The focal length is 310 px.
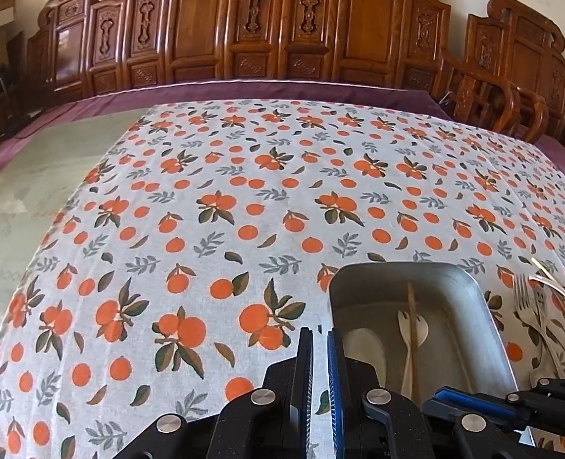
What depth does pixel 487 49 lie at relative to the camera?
987 mm

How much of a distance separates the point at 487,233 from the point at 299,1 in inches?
46.31

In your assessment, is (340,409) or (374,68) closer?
(340,409)

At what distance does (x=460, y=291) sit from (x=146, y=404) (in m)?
0.266

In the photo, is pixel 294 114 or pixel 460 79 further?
pixel 460 79

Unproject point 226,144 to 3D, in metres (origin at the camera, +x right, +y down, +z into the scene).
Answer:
(-0.090, -0.134, 0.463)

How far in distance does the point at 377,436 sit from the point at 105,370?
0.751 ft

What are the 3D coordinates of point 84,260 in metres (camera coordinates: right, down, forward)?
(-0.222, 0.028, 0.286)

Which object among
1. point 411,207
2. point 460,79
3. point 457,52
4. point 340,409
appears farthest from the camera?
point 457,52

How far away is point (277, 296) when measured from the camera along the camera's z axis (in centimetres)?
25.8

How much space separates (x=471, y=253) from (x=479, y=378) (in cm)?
16.4

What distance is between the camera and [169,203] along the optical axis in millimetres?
354

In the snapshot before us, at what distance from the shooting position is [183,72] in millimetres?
1151

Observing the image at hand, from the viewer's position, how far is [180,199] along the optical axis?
0.358 m

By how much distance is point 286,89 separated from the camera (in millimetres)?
1029

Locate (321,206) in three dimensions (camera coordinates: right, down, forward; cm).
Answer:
(4.4, -2.7, 35.0)

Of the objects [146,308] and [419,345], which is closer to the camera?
[419,345]

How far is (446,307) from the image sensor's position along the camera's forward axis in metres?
0.236

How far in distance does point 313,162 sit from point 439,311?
26.6cm

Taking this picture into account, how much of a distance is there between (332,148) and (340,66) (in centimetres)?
87.8

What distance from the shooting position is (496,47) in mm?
970

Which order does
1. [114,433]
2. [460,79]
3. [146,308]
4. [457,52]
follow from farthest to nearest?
1. [457,52]
2. [460,79]
3. [146,308]
4. [114,433]

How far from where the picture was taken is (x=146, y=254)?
0.293 metres
